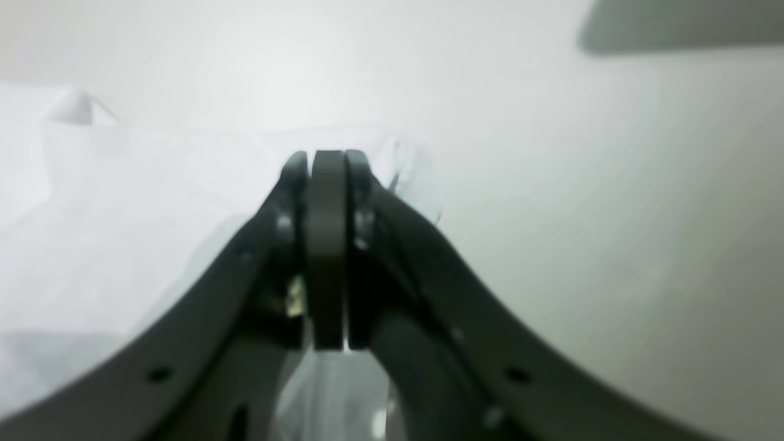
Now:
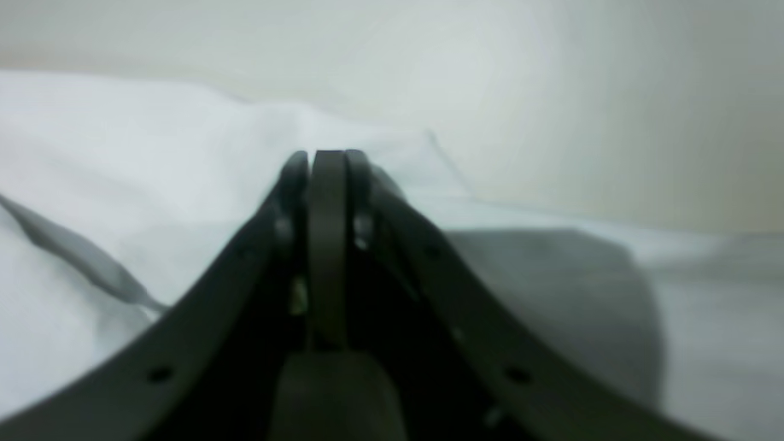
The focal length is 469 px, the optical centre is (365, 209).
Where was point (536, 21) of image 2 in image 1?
[131, 6]
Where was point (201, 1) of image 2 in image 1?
out of view
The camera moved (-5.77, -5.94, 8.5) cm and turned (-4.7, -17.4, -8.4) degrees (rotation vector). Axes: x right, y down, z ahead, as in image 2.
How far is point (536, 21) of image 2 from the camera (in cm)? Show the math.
In image 1: (131, 6)
Lens distortion: small
Without the rotation = (131, 6) rotated by (4.7, 17.4, 8.4) degrees = (316, -42)
Parallax in x = 316 - 536 = -220 px
Pixels from centre = 316 - 365 = -49 px
Depth = (focal length * move right - pixels from centre * move ahead) / parallax = (469 * (-5.77) - (-49) * 8.5) / (-220) = (-2706.13 - (-416.5)) / (-220) = -2289.63 / (-220) = 10.4 cm
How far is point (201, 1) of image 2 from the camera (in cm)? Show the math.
In image 1: out of view, so can't triangulate
Depth by eye ~ 12.4 cm
